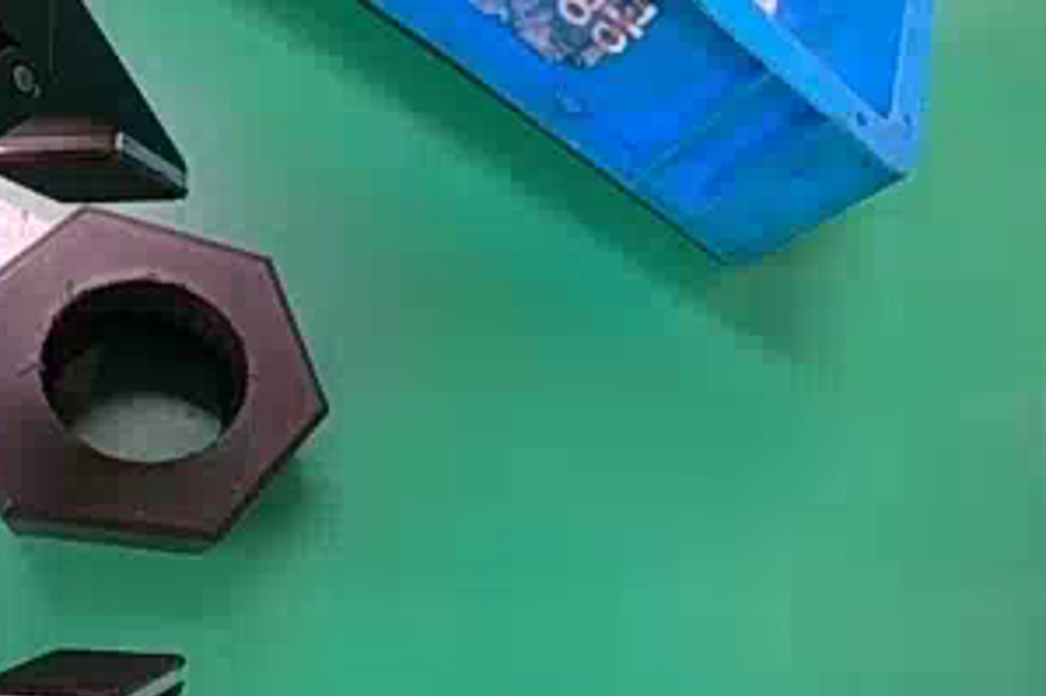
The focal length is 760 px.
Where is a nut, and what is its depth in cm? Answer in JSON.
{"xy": [113, 274], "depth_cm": 19.7}
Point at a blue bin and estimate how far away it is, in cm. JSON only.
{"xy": [743, 103], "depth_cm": 30.4}
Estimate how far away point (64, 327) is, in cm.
20.2
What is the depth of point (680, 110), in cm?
31.8
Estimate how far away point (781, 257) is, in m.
0.420
